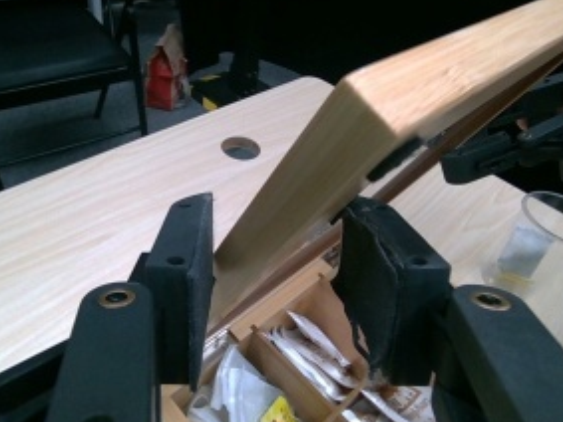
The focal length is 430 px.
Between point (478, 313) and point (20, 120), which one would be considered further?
point (20, 120)

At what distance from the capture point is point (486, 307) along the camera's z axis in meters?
0.072

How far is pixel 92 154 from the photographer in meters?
1.378

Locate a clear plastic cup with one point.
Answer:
[558, 233]

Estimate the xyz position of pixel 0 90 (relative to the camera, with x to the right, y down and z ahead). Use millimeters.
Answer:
(-633, -272, 916)

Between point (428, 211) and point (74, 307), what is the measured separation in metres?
0.393

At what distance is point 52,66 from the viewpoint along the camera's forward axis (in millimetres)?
979

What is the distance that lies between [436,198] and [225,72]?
1494 millimetres

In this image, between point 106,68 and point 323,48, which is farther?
point 323,48

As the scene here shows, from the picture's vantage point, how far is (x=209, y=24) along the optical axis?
1698mm

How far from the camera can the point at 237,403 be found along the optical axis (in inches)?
9.54

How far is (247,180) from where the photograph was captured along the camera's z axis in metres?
0.501

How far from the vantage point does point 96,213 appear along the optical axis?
0.417 m

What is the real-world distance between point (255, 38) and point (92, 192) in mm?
1364

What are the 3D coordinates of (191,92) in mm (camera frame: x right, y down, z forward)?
(-367, -483, 1734)

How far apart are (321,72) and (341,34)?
0.181 metres

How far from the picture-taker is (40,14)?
3.829 feet

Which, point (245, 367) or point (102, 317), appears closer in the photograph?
point (102, 317)
